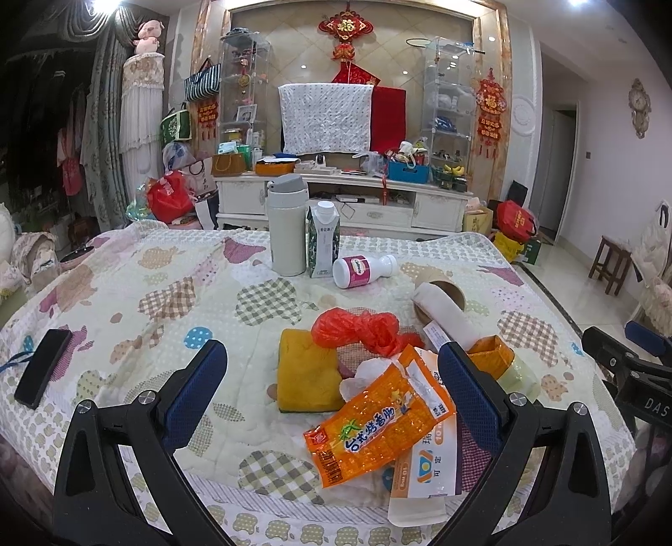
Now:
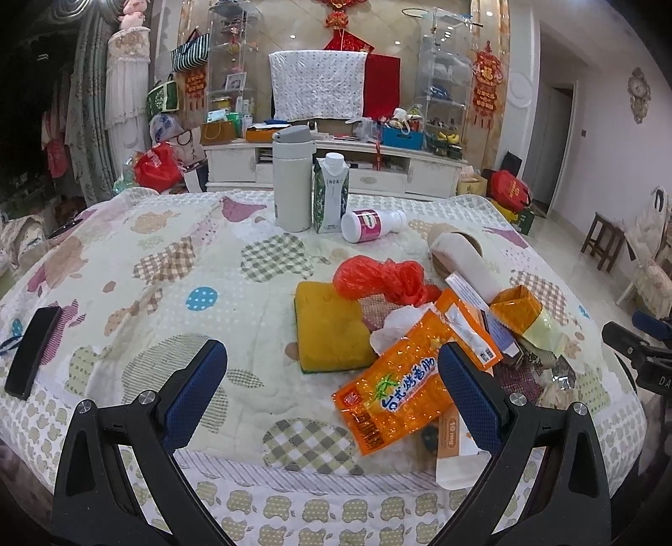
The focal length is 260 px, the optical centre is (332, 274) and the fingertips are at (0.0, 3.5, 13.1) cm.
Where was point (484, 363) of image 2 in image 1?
[435, 417]
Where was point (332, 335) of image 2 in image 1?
[305, 382]
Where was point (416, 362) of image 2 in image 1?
[378, 410]
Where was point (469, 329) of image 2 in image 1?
[426, 384]
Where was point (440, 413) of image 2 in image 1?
[395, 458]
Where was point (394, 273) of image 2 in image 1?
[366, 326]
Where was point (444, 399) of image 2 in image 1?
[399, 446]
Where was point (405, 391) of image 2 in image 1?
[366, 435]
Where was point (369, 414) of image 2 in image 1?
[333, 453]
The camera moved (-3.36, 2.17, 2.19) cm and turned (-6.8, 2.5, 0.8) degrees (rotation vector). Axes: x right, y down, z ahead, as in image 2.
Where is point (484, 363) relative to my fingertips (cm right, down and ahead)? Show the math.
Same point in image 1: (435, 417)
Lens distortion: too large to triangulate
Depth ~ 14.4 cm
Right of the camera ~ 10.1 cm
Down from the camera ~ 5.9 cm
From the fingertips = (right, down, depth) - fingertips = (10.1, 5.9, 14.4) - (0.0, 3.5, 13.1) = (10.1, 2.4, 1.3) cm
Between the fingers? no
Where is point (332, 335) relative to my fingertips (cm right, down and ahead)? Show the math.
Same point in image 1: (305, 382)
Lens distortion: small
Without the rotation = (305, 382) rotated by (6.8, -2.5, -0.8) degrees = (296, 348)
Disparity in x = 296 - 332 = -36 px
Pixels from centre = 296 - 332 = -36 px
Depth = (focal length * move right - pixels from centre * move ahead) / disparity = (260 * (-3.36) - (-36) * 2.19) / (-36) = (-873.6 - (-78.84)) / (-36) = -794.76 / (-36) = 22.1 cm
Right of the camera = (x - centre x) * depth / focal length = (332 - 332) * 22.1 / 260 = 0.0 cm
Down from the camera = (y - centre y) * depth / focal length = (335 - 274) * 22.1 / 260 = 5.2 cm
From the fingertips = (right, down, depth) - fingertips = (0.0, 5.2, 22.1) - (0.0, 3.5, 13.1) = (0.0, 1.7, 9.0) cm
Between the fingers? no
